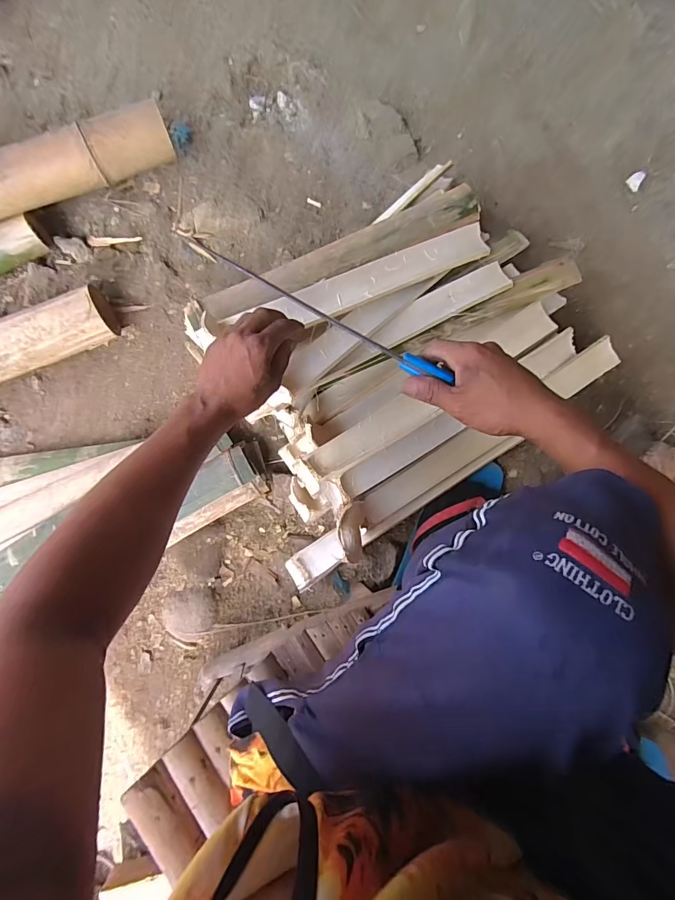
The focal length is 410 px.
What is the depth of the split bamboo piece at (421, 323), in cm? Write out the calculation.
Edges: (334, 367), (511, 277)
Actual size ≈ 30.2 cm
Size in the image = sqrt((511 - 334)^2 + (367 - 277)^2) = 199 px
Distance = focal length * actual size / size in the image = 410 * 30.2 / 199 = 62.2 cm
